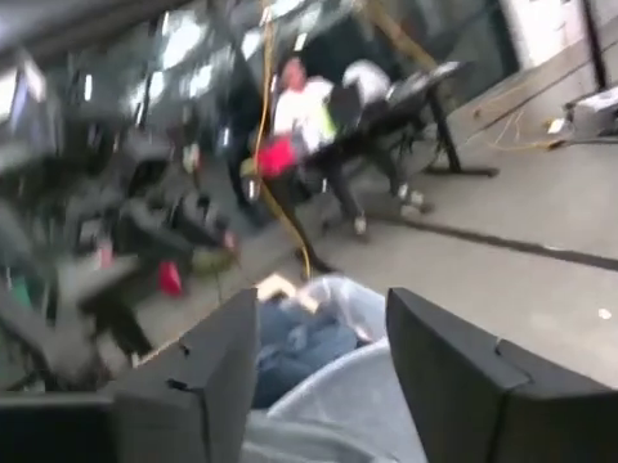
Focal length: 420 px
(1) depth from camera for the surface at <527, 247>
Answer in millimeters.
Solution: 2148mm
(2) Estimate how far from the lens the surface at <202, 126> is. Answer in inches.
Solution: 142.8in
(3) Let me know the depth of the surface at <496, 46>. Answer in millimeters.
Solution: 4895mm
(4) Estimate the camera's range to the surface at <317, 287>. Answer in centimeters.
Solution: 50.1cm
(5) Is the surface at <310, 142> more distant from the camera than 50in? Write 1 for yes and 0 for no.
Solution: 1
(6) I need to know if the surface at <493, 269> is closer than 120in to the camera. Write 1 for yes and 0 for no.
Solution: 1
